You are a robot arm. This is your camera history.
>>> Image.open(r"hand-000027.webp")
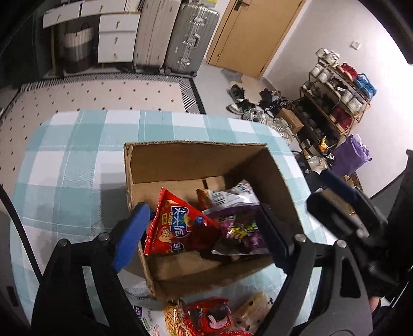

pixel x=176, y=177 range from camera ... 0.24 metres
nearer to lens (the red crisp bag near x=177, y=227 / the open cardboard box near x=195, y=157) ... The red crisp bag
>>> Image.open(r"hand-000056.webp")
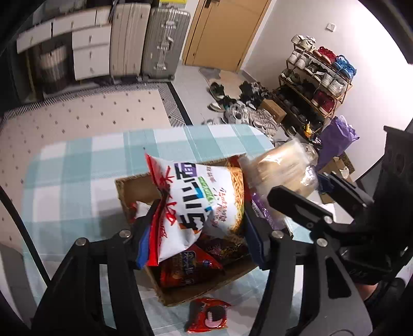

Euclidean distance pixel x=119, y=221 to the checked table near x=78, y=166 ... 0.15 metres
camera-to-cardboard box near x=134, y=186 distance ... 0.19 metres
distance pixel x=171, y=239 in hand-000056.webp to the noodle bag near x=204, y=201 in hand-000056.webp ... 0.03 metres
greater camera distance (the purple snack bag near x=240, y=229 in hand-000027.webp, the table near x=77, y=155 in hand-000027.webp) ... The table
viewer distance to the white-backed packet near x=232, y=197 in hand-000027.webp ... 0.21 metres
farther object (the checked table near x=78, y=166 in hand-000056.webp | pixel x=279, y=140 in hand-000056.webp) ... Pixel x=279, y=140 in hand-000056.webp
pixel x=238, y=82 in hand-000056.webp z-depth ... 1.94 metres
